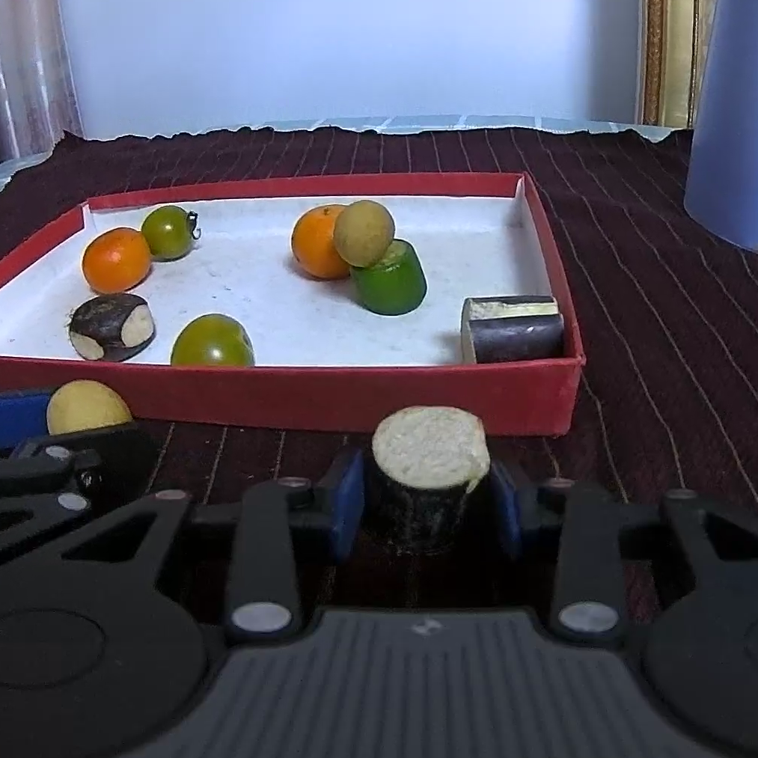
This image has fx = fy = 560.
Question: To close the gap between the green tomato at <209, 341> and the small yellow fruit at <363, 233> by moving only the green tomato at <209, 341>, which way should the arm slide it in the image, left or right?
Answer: Right.

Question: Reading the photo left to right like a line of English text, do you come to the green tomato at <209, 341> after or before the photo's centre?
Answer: Before.

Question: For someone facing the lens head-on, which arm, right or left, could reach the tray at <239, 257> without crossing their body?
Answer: Right.

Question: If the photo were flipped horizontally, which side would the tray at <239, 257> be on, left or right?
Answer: Right.

